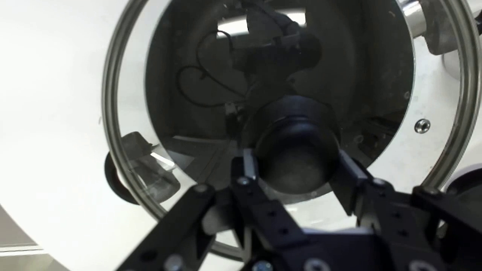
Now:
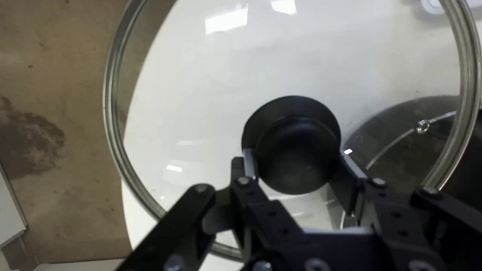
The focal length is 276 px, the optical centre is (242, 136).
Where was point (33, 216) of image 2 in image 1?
out of view
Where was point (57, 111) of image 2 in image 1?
out of view
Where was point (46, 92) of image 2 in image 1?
out of view
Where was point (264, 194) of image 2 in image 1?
on the gripper
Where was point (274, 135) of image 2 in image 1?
moved
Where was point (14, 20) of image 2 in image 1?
out of view
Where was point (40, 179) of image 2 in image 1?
out of view
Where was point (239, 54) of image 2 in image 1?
out of view
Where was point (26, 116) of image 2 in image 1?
out of view
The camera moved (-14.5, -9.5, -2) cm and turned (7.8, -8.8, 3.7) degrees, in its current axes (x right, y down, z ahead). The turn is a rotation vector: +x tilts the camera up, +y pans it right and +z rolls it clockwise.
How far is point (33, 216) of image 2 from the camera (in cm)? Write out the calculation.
Match in image 1: out of view, so can't triangulate
Depth ≈ 141.7 cm
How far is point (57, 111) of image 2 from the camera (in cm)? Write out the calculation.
Match in image 1: out of view, so can't triangulate
Depth ≈ 122.6 cm
